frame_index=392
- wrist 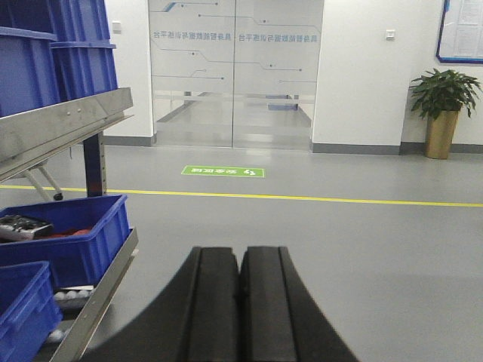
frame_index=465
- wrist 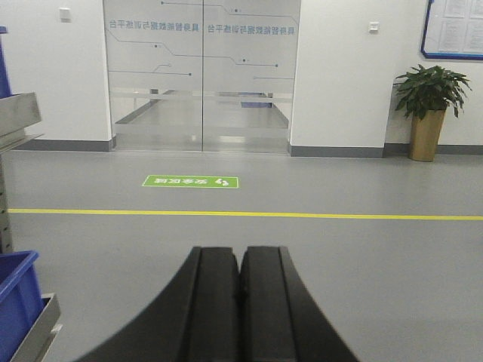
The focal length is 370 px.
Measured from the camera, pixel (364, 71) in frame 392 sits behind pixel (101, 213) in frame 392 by 2.59 m.
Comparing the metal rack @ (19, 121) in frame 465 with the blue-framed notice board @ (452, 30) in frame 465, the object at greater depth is the blue-framed notice board.
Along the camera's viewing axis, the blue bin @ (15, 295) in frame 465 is 0.85 m out.
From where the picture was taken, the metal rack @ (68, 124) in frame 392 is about 0.89 m away.
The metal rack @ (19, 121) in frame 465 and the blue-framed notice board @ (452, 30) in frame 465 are 4.17 m apart.
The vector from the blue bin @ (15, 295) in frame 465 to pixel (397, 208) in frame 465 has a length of 2.41 m.
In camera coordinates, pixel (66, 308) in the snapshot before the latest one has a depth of 1.03 m.
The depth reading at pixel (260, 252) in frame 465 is 0.12 m.
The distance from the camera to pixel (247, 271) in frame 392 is 0.11 m.
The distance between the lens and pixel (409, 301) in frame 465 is 1.62 m.
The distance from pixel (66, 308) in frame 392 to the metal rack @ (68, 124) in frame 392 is 0.51 m.
